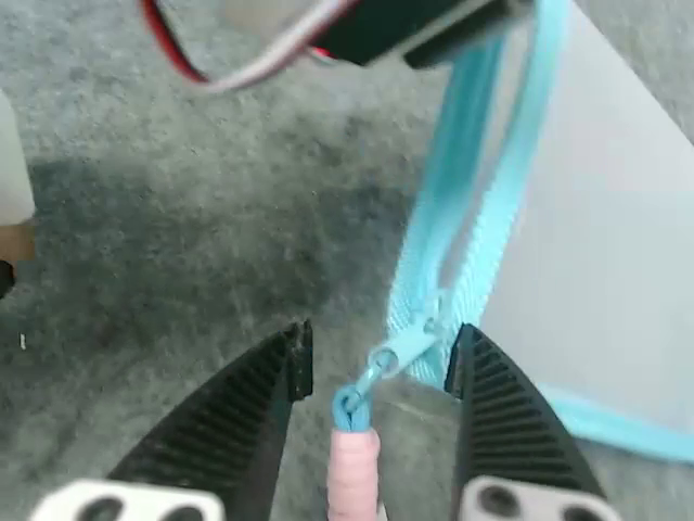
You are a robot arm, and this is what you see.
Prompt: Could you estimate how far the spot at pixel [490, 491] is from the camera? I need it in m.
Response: 0.075 meters

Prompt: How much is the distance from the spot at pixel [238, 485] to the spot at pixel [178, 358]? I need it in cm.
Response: 11.0 centimeters

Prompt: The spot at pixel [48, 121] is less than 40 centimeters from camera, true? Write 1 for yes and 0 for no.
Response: 1

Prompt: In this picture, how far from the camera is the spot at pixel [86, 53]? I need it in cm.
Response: 19.7 centimeters

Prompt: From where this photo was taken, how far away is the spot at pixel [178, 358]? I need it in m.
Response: 0.181 meters

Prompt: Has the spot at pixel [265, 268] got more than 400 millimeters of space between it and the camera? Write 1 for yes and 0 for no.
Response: 0

